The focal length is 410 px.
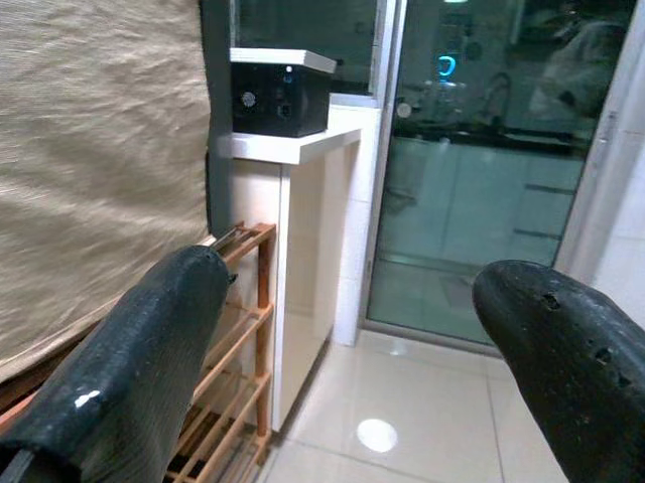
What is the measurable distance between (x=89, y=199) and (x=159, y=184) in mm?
98

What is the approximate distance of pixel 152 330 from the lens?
0.212ft

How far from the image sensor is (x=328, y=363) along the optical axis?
1.304 metres

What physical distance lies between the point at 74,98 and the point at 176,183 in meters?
0.165

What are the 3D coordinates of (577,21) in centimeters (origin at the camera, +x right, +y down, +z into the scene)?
(70.6, -59.8, 110.2)

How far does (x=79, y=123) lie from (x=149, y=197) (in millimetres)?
117

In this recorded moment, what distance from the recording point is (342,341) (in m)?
1.380

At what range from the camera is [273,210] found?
78.6 cm

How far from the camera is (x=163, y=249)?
478 mm

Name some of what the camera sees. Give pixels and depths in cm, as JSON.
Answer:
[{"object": "black box", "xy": [280, 98], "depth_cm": 79.0}]

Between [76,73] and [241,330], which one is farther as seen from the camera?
[241,330]

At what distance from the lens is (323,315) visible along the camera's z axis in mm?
1177

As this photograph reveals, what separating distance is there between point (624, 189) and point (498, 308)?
1.228 meters

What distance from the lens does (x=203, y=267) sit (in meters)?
0.088

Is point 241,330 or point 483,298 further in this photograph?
point 241,330

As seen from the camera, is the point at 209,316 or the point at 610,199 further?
the point at 610,199

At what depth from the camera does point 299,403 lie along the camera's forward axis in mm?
1145

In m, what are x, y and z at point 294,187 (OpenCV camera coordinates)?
(-0.053, -0.098, 0.787)
